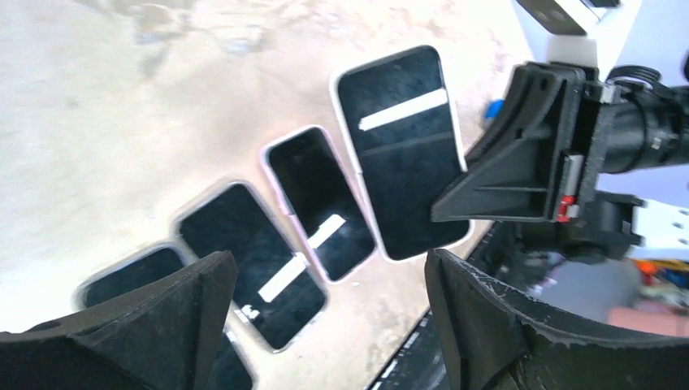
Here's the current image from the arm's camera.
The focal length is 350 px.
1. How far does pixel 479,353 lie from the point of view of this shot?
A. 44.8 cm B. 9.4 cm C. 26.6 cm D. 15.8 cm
B
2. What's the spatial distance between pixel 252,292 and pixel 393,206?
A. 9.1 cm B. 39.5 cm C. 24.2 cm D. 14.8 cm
D
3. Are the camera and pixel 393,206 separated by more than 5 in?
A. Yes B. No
A
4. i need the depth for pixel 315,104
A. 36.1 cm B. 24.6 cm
A
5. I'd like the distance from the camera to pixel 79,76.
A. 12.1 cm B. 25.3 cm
B
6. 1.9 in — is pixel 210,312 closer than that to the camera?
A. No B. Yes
A
